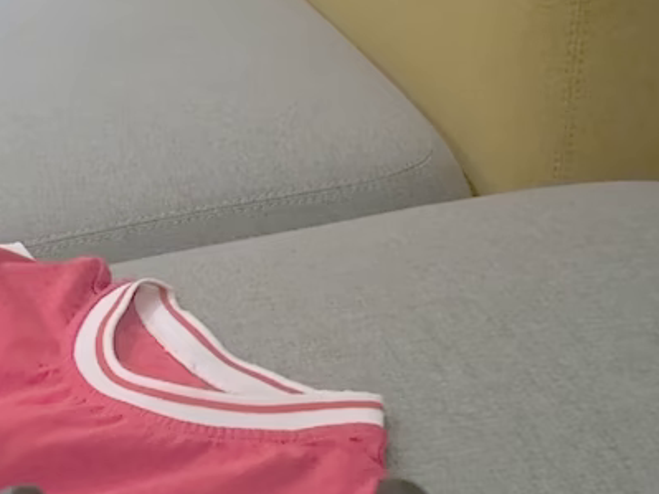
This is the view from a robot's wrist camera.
Work out how far point (53, 200) is from the camera's viewpoint.
=> 62.6 cm
In terms of distance from the camera, does point (623, 326) exceed point (52, 118)? (yes/no)
=> no
What depth would a depth sensor at the camera report for point (58, 359)?
=> 34.0 cm
